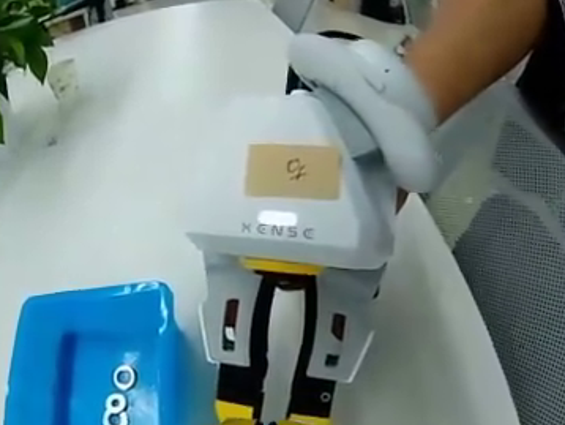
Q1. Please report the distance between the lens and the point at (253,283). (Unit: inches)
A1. 6.1

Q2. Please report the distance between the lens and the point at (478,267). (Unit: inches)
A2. 12.7

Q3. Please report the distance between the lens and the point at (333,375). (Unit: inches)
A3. 5.9

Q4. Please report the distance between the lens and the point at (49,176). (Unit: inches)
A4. 14.8

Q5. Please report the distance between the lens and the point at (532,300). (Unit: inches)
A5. 9.6

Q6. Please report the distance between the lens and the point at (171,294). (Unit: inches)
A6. 7.9

